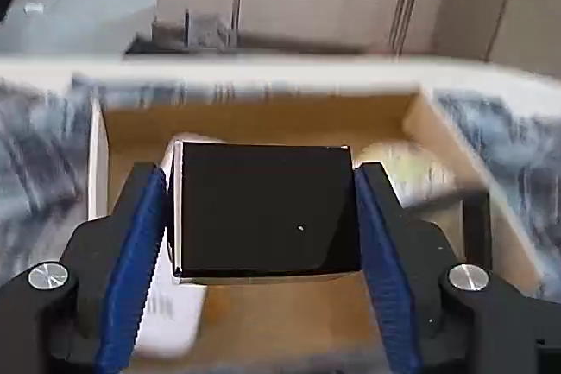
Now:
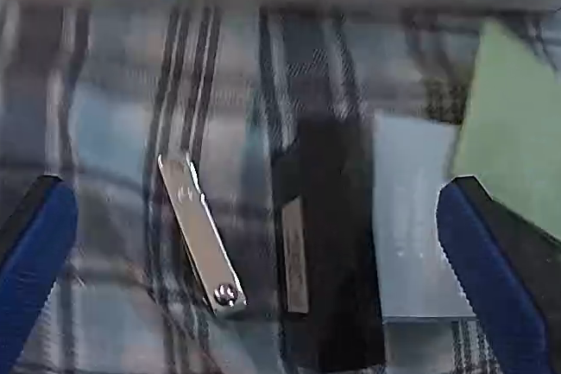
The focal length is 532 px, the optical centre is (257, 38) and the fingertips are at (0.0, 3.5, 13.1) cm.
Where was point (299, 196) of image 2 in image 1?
out of view
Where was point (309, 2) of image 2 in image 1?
[319, 370]
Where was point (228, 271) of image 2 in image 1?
out of view
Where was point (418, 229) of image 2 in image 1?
out of view
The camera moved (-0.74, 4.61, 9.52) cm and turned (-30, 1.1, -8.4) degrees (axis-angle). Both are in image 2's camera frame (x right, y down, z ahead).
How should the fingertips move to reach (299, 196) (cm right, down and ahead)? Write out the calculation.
Match in image 1: out of view, so can't triangulate
Depth ≈ 13.3 cm
Right of the camera ≈ 1.1 cm
Down from the camera ≈ 4.1 cm
Offset = (right, down, depth) - fingertips = (1.1, 4.1, 13.3) - (0.0, 3.5, 13.1) = (1.1, 0.6, 0.2) cm
Would the fingertips close on that exact spot? yes
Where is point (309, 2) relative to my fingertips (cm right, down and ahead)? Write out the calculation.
Match in image 1: (319, 370)
Lens distortion: too large to triangulate
Depth ≈ 18.5 cm
Right of the camera = (x - centre x) · depth / focal length = (309 - 257) · 18.5 / 532 = 1.8 cm
Down from the camera = (y - centre y) · depth / focal length = (2 - 38) · 18.5 / 532 = -1.3 cm
Offset = (right, down, depth) - fingertips = (1.8, -1.3, 18.5) - (0.0, 3.5, 13.1) = (1.8, -4.8, 5.4) cm
Would the fingertips close on that exact spot? no
